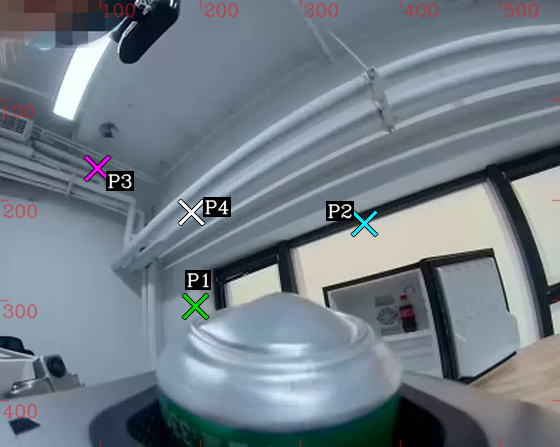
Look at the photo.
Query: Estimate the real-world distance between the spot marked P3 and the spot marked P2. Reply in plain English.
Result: From the spot marked P3 to the spot marked P2 it is 3.02 meters.
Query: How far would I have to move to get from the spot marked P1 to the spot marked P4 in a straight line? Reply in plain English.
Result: As the crow flies, the spot marked P1 to the spot marked P4 is 0.92 meters.
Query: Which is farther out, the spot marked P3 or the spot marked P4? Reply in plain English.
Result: Of the pair the spot marked P3 and the spot marked P4, the one farther out is the spot marked P3.
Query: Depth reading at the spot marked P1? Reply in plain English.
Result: The z-distance from the camera to the spot marked P1 is 1.90 meters.
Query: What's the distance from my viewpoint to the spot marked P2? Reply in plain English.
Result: The range from the camera to the spot marked P2 is 1.59 meters.
